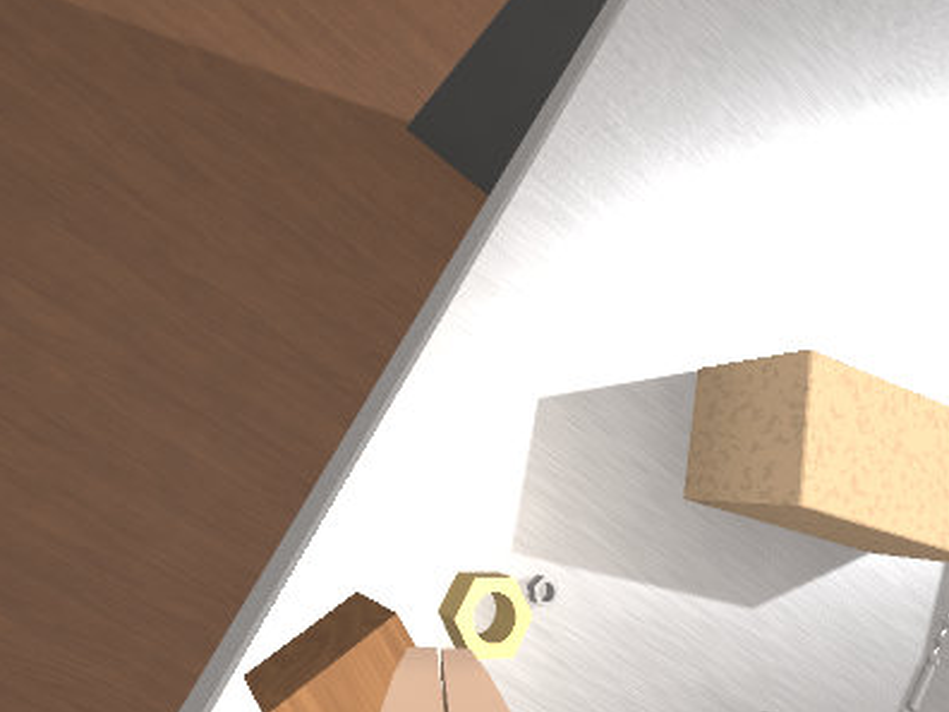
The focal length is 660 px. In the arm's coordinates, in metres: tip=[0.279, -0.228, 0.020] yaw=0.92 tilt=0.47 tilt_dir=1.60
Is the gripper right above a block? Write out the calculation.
Block: at (331, 698)
Where the gripper would land: (340, 595)
Gap right in the image ≈ -0.013 m
Gap up in the image ≈ -0.020 m
Image right, in the arm's axes = (cos(yaw), sin(yaw)) = (cos(0.92), sin(0.92)) = (0.606, 0.796)
Image up, in the arm's axes = (-sin(yaw), cos(yaw)) = (-0.796, 0.606)
Move = gap right × image right + gap up × image up = -0.013 × (0.606, 0.796) + (-0.020) × (-0.796, 0.606) = (0.008, -0.022) m
Target = tip + move = (0.279, -0.228) + (0.008, -0.022) = (0.287, -0.250) m
Distance to move = √(0.008² + (-0.022)²) = 0.023 m
Lined up (within 0.02 m)? 0.023 ≥ 0.02, so no
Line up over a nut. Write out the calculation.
Nut: at (504, 617)
Where the gripper would land: (340, 595)
Gap right in the image ≈ 0.057 m
Gap up in the image ≈ -0.008 m
Image right, in the arm's axes = (cos(yaw), sin(yaw)) = (cos(0.92), sin(0.92)) = (0.606, 0.796)
Image up, in the arm's axes = (-sin(yaw), cos(yaw)) = (-0.796, 0.606)
Move = gap right × image right + gap up × image up = 0.057 × (0.606, 0.796) + (-0.008) × (-0.796, 0.606) = (0.041, 0.041) m
Target = tip + move = (0.279, -0.228) + (0.041, 0.041) = (0.320, -0.187) m
Distance to move = √(0.041² + 0.041²) = 0.058 m
Lined up already (within 0.02 m)? 0.058 ≥ 0.02, so no
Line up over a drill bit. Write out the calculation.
Drill bit: at (928, 667)
Where the gripper would land: (340, 595)
Gap right in the image ≈ 0.284 m
Gap up in the image ≈ -0.043 m
Image right, in the arm's axes = (cos(yaw), sin(yaw)) = (cos(0.92), sin(0.92)) = (0.606, 0.796)
Image up, in the arm's axes = (-sin(yaw), cos(yaw)) = (-0.796, 0.606)
Move = gap right × image right + gap up × image up = 0.284 × (0.606, 0.796) + (-0.043) × (-0.796, 0.606) = (0.206, 0.200) m
Target = tip + move = (0.279, -0.228) + (0.206, 0.200) = (0.485, -0.028) m
Distance to move = √(0.206² + 0.200²) = 0.287 m
Lined up already (within 0.02 m)? 0.287 ≥ 0.02, so no
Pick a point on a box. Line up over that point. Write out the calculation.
Box: at (849, 459)
Where the gripper would land: (340, 595)
Gap right in the image ≈ 0.171 m
Gap up in the image ≈ 0.049 m
Image right, in the arm's axes = (cos(yaw), sin(yaw)) = (cos(0.92), sin(0.92)) = (0.606, 0.796)
Image up, in the arm's axes = (-sin(yaw), cos(yaw)) = (-0.796, 0.606)
Move = gap right × image right + gap up × image up = 0.171 × (0.606, 0.796) + 0.049 × (-0.796, 0.606) = (0.065, 0.166) m
Target = tip + move = (0.279, -0.228) + (0.065, 0.166) = (0.344, -0.062) m
Distance to move = √(0.065² + 0.166²) = 0.178 m
Lined up already (within 0.02 m)? 0.178 ≥ 0.02, so no
